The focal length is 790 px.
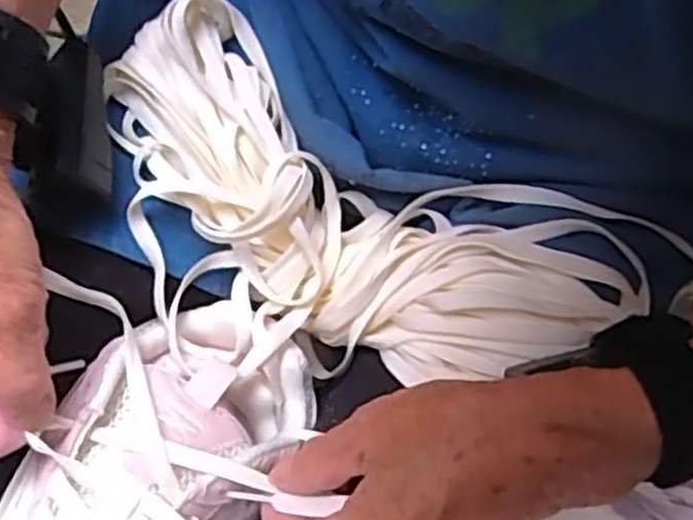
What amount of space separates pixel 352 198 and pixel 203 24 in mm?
110

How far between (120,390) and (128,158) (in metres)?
0.110

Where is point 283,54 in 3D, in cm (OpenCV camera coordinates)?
(-3.0, -9.9, 38.2)

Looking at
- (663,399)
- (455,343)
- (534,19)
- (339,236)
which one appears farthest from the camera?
(339,236)

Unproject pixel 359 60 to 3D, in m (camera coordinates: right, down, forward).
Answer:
(0.006, -0.097, 0.389)

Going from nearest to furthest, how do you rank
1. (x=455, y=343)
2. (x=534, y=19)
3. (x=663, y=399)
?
(x=663, y=399)
(x=534, y=19)
(x=455, y=343)

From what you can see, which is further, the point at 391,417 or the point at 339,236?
the point at 339,236

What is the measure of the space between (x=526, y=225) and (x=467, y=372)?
73mm

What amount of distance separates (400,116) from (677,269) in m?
0.148

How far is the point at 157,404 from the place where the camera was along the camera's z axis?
331mm

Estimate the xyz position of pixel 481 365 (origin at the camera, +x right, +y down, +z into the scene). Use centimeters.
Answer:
(6.0, 4.7, 35.2)

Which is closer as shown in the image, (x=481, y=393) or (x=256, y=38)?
(x=481, y=393)

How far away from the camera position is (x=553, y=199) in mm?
374

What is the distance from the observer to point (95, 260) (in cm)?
36.1

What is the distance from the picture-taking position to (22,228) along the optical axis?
11.23 inches

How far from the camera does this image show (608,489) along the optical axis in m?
0.272

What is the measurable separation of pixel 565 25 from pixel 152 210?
196mm

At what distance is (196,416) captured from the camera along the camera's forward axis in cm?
33.7

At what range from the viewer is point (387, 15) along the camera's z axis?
1.084 feet

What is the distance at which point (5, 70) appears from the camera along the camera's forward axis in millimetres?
290

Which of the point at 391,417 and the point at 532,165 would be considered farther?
the point at 532,165

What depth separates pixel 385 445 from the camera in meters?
0.277

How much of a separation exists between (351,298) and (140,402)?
0.358ft
